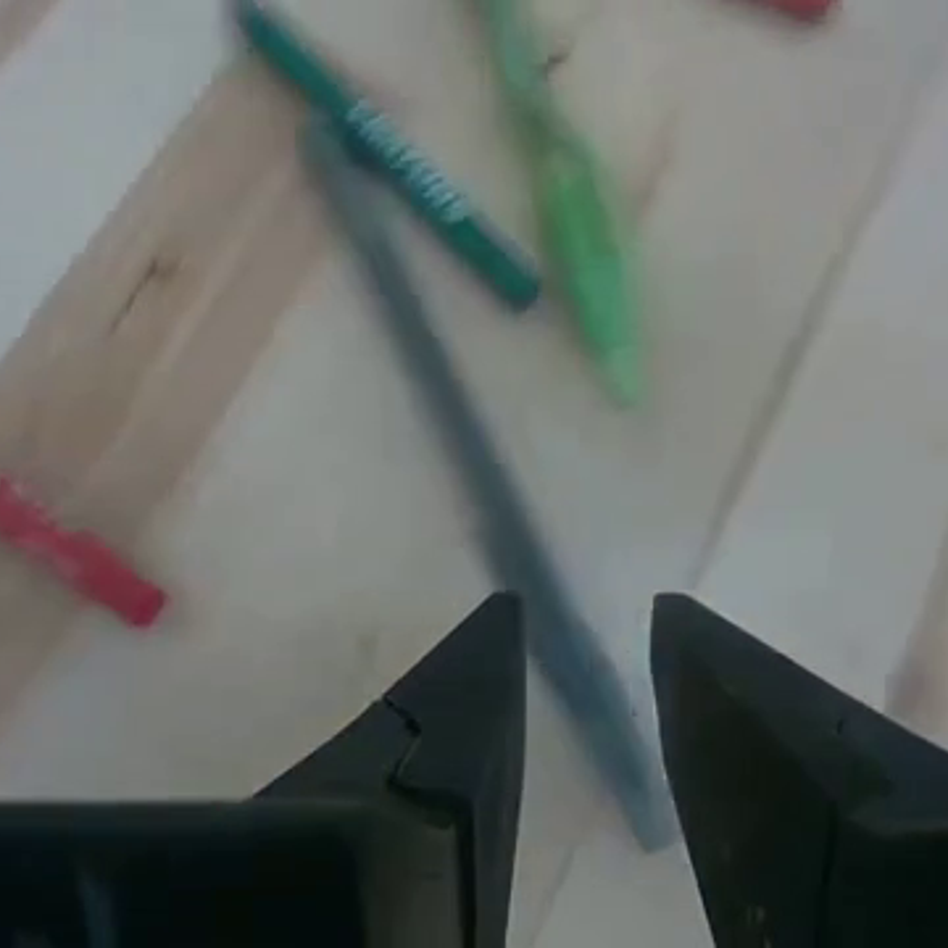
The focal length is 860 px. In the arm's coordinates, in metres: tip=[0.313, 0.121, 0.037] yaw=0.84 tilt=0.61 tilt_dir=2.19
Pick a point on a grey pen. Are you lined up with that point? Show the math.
Grey pen: pixel (578, 670)
Going straight down, the gripper lands at: (523, 647)
Offset right in the image ≈ 0.010 m
Offset up in the image ≈ -0.003 m
Image right, in the arm's axes = (cos(yaw), sin(yaw)) = (cos(0.84), sin(0.84)) = (0.667, 0.745)
Image up, in the arm's axes = (-sin(yaw), cos(yaw)) = (-0.745, 0.667)
Move = offset right × image right + offset up × image up = 0.010 × (0.667, 0.745) + (-0.003) × (-0.745, 0.667) = (0.009, 0.005) m
Target = tip + move = (0.313, 0.121) + (0.009, 0.005) = (0.322, 0.126) m
Length of the move = √(0.009² + 0.005²) = 0.010 m
Lined up (within 0.02 m)? 0.010 < 0.02, so yes
